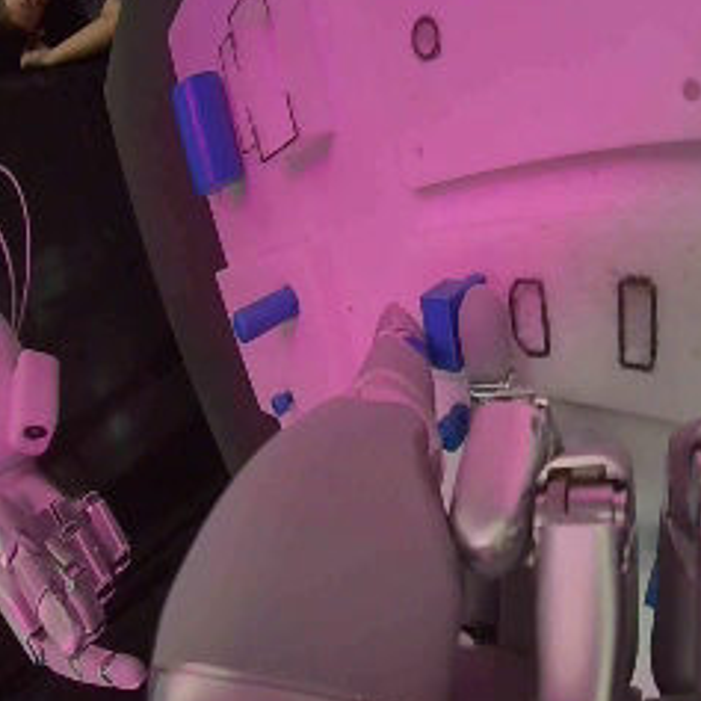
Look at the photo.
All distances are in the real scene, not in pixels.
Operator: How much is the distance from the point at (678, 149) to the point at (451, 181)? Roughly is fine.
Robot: 0.08 m.
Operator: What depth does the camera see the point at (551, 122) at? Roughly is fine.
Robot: 0.10 m.
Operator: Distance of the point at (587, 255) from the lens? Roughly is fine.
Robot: 0.10 m.
